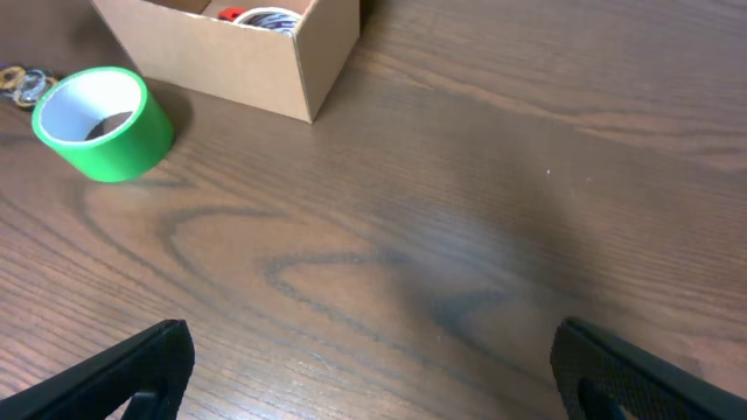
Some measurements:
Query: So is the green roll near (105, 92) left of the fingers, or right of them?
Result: left
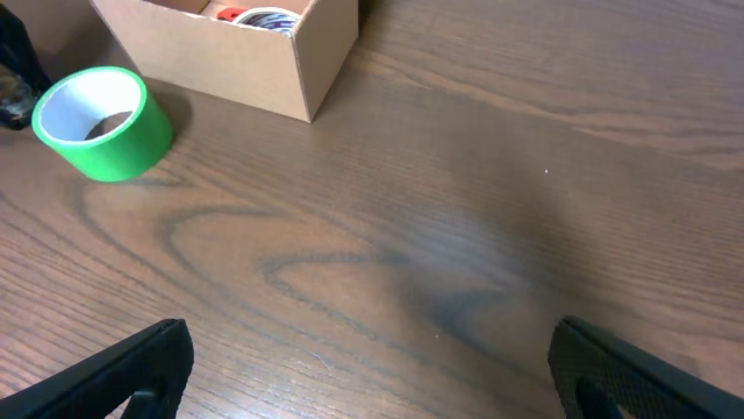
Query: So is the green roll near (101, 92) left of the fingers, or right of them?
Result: left
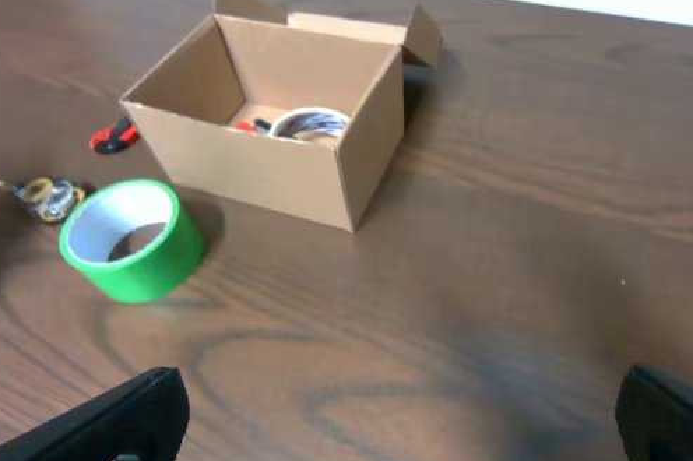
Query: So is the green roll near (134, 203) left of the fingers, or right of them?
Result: left
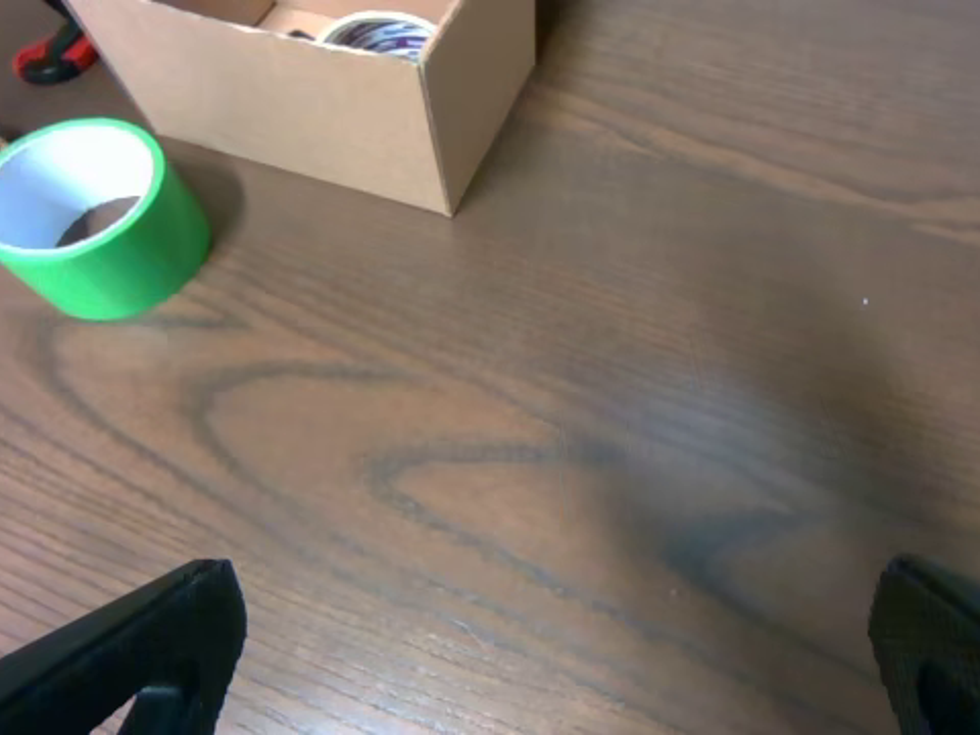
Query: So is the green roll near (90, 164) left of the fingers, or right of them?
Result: left
